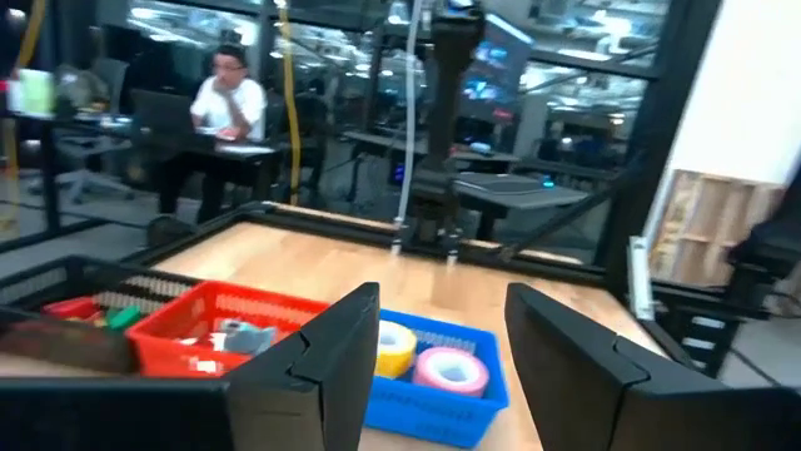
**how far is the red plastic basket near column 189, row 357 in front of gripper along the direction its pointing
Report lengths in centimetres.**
16.4 centimetres

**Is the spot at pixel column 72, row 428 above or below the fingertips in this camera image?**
below

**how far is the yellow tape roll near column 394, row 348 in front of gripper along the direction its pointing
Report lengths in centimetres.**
20.9 centimetres

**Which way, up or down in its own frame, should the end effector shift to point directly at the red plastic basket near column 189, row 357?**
down

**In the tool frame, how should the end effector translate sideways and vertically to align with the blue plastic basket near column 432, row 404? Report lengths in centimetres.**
right by 1.1 centimetres / down by 17.8 centimetres

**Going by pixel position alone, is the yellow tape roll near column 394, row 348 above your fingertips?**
no

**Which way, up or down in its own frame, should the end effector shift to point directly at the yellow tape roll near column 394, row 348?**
down

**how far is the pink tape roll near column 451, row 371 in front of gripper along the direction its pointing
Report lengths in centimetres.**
19.0 centimetres

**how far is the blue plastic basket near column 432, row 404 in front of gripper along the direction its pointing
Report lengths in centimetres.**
15.2 centimetres

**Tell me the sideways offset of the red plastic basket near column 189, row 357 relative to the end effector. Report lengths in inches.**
left by 7.0 inches

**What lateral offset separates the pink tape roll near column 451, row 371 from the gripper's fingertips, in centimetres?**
right by 3.0 centimetres

